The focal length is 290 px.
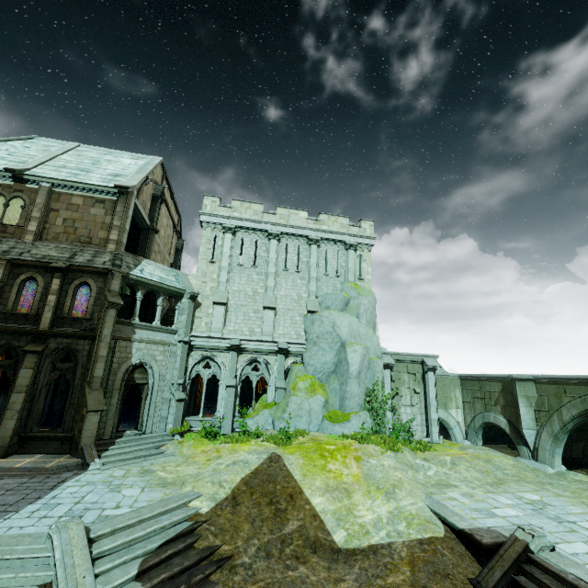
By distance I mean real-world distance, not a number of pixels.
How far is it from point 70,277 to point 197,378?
12.0 meters

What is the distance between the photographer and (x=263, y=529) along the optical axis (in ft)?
30.9

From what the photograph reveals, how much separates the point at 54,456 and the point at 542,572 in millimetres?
17976

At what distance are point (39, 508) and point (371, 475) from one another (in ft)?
38.5

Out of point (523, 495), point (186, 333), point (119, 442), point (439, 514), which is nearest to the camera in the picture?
point (439, 514)

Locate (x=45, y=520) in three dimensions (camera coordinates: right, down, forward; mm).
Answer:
(-7066, 6439, 8359)

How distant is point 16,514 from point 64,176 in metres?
17.6

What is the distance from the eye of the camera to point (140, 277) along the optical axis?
17.1 m

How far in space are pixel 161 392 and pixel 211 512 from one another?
9.47 m

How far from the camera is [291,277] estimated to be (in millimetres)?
22266

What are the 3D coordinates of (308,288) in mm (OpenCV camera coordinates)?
(1076, -451, 22219)

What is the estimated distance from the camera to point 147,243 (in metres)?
21.9

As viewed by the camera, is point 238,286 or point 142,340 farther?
point 238,286

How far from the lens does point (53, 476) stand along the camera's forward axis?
38.1ft

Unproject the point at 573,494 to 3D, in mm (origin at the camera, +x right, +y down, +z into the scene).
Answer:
(11880, 8524, 12484)

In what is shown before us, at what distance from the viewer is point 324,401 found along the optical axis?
18031 mm

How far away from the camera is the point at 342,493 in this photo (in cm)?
1110

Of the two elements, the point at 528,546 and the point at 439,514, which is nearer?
the point at 528,546

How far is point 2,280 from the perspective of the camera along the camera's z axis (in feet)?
48.6

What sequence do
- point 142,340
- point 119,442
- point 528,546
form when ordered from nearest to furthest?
point 528,546, point 119,442, point 142,340

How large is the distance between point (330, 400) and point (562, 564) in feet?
39.4

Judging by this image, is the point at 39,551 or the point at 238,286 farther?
the point at 238,286

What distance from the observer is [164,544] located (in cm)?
814
